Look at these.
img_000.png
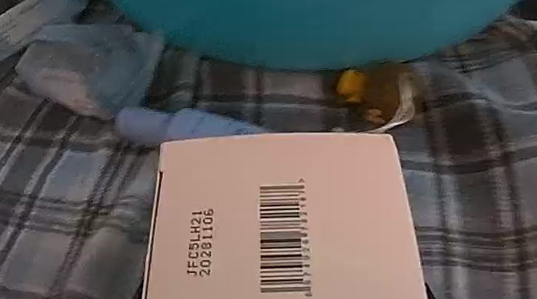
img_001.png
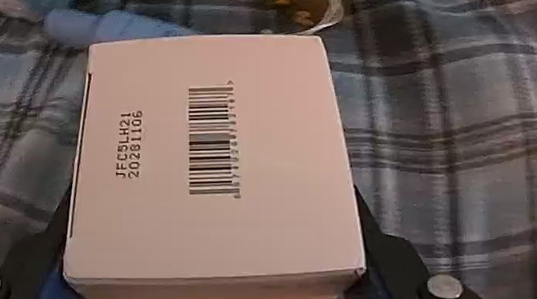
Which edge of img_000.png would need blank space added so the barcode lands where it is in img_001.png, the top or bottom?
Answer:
bottom
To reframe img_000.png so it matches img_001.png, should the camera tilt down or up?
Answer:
down
